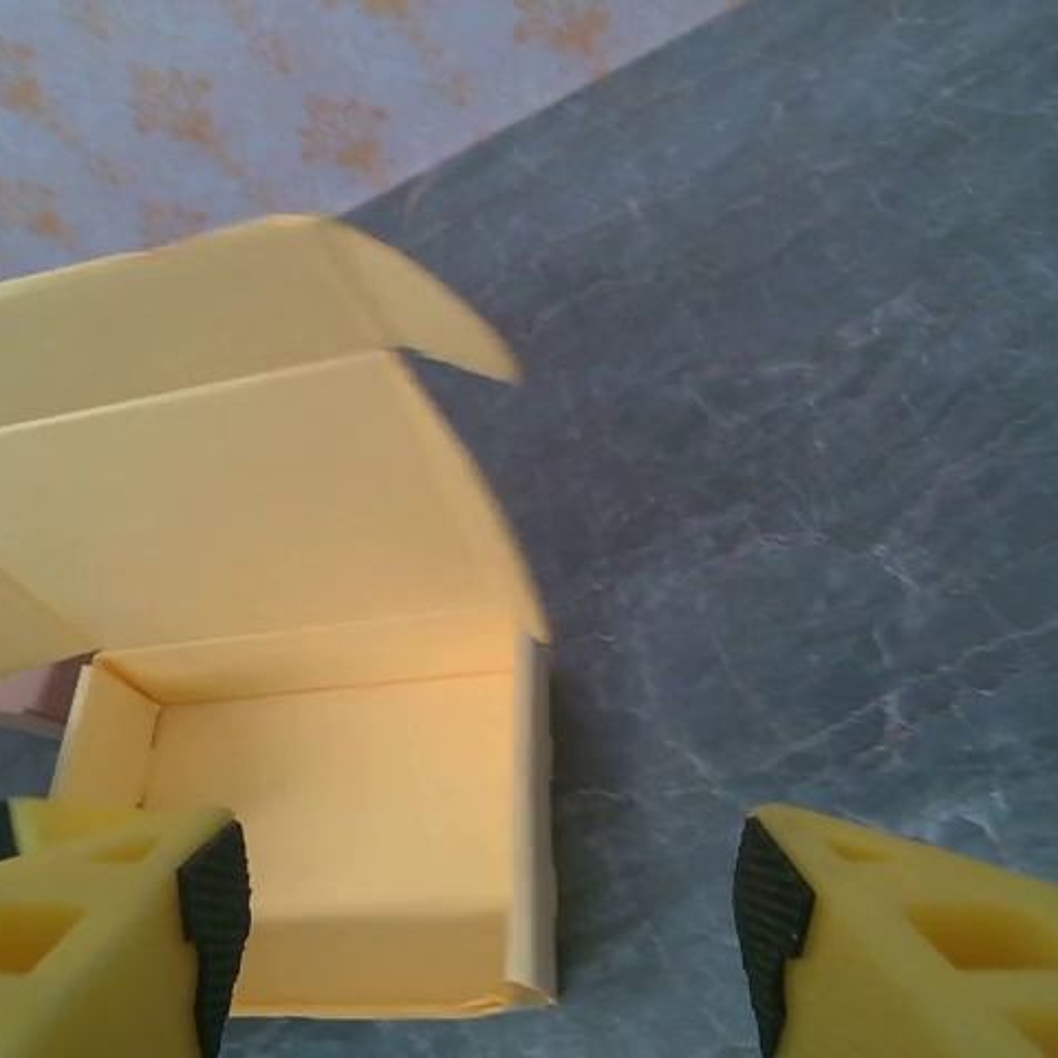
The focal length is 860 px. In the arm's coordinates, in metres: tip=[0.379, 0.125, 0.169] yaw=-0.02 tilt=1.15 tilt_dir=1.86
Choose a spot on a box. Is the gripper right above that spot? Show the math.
Box: pixel (241, 508)
Spot straight below the gripper: (850, 984)
Offset right in the picture ~ -0.099 m
Offset up in the picture ~ 0.103 m
Picture right, in the arm's axes = (cos(yaw), sin(yaw)) = (cos(-0.02), sin(-0.02)) = (1.000, -0.020)
Picture up, in the arm's axes = (-sin(yaw), cos(yaw)) = (0.020, 1.000)
Move = offset right * picture right + offset up * picture up = -0.099 * (1.000, -0.020) + 0.103 * (0.020, 1.000) = (-0.097, 0.105) m
Target = tip + move = (0.379, 0.125) + (-0.097, 0.105) = (0.282, 0.230) m
Length of the move = sqrt((-0.097)**2 + 0.105**2) = 0.143 m
Lined up (within 0.02 m)? 0.143 >= 0.02, so no
